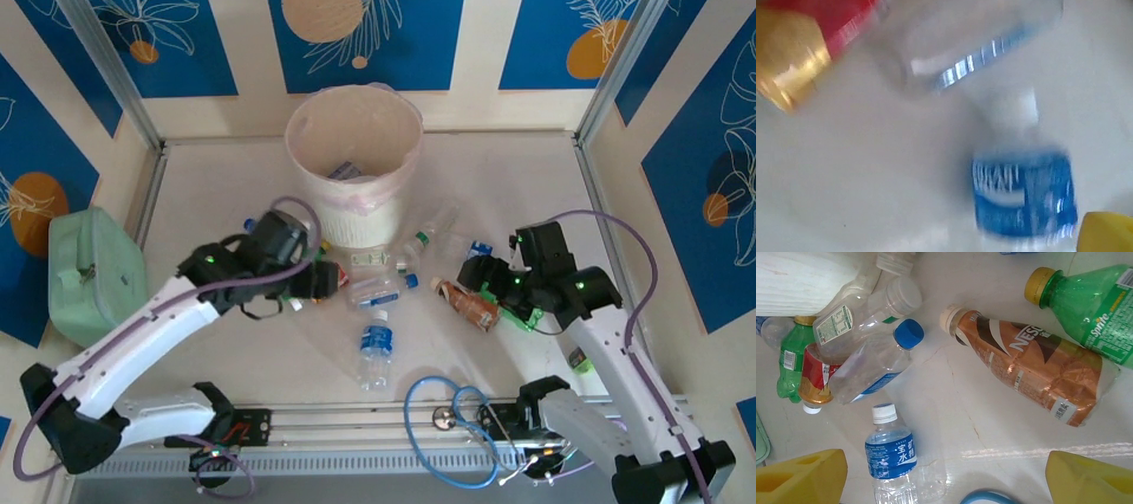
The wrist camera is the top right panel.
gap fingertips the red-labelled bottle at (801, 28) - 15.2 centimeters
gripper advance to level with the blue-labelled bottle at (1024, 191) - 12.7 centimeters
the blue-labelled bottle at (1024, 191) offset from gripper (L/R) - Right 6.9 centimeters
